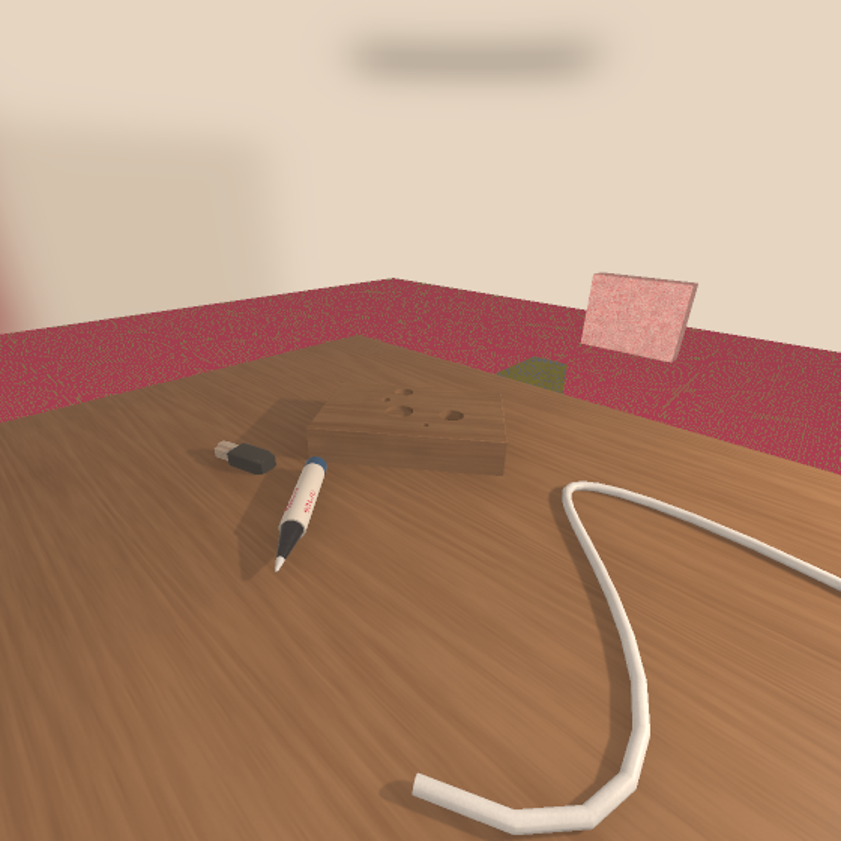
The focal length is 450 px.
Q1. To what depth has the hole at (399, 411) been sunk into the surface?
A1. 0.3 cm

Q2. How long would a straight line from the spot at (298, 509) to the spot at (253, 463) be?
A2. 6.9 cm

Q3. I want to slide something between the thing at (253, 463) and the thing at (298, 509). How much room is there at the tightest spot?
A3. 2.4 cm

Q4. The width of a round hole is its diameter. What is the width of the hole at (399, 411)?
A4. 2.1 cm

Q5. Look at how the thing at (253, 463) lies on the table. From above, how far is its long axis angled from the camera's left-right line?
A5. 27 degrees

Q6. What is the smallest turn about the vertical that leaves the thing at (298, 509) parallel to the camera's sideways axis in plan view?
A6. 90 degrees

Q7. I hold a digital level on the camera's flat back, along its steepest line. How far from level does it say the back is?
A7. 64 degrees

